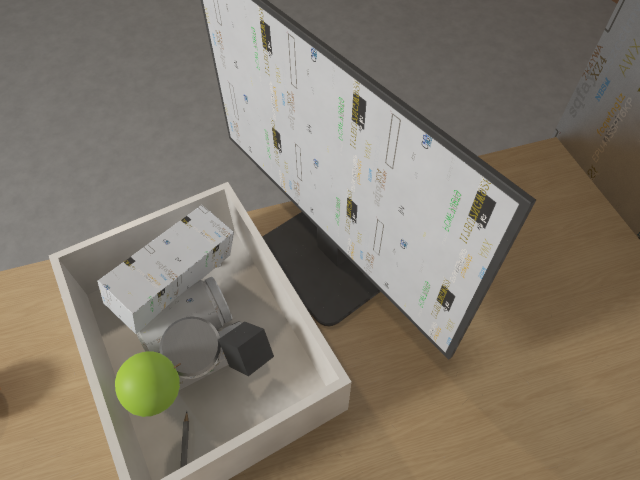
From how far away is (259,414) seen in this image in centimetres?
76.4

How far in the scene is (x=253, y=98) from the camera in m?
0.779

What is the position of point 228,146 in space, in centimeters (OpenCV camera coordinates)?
(-40.6, -41.5, 227.5)

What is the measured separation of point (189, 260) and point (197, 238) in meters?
0.040

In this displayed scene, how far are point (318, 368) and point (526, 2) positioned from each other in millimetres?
2877

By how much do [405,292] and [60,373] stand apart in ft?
1.810

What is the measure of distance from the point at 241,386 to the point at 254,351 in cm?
10.3

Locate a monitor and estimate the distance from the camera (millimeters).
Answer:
(360, 179), 645 millimeters

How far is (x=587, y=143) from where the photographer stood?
3.314 ft

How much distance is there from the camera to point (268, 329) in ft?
2.764

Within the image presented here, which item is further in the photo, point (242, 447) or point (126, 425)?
point (126, 425)

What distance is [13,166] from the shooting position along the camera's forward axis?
7.271ft

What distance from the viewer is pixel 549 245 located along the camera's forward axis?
93.6 cm

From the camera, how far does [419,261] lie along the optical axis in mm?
635

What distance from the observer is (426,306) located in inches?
26.95

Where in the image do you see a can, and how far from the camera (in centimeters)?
(191, 346), 72.7 centimeters

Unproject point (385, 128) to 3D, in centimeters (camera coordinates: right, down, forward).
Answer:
(6.9, -11.8, 54.3)

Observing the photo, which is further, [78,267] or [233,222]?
[233,222]
